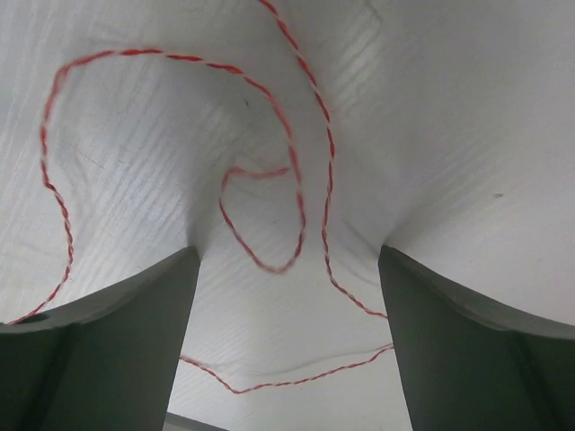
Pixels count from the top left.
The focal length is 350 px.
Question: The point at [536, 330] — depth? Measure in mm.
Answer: approx. 68 millimeters

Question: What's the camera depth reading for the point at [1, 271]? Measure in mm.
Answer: approx. 155 millimeters

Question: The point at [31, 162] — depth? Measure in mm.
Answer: approx. 121 millimeters

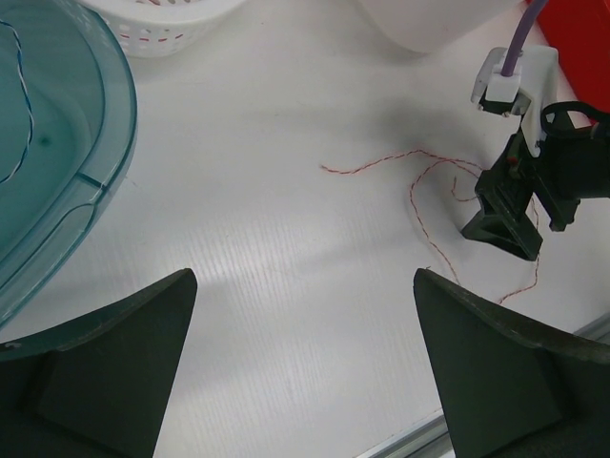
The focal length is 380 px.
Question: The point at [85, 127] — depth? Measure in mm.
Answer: approx. 256 millimeters

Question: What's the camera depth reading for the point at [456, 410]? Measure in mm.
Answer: approx. 110 millimeters

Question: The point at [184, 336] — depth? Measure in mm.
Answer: approx. 139 millimeters

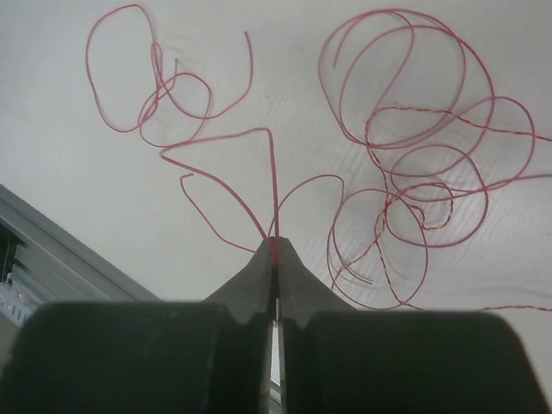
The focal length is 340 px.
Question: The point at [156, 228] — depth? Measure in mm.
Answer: approx. 331 millimeters

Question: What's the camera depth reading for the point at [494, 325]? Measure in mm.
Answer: approx. 33 millimeters

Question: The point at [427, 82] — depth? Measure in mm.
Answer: approx. 229 millimeters

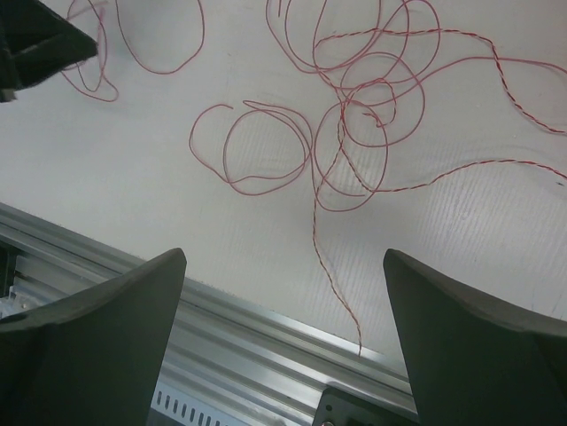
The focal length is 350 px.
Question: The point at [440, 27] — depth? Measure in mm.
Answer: approx. 268 millimeters

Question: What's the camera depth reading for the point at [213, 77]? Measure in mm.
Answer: approx. 329 millimeters

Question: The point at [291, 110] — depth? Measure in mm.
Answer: approx. 310 millimeters

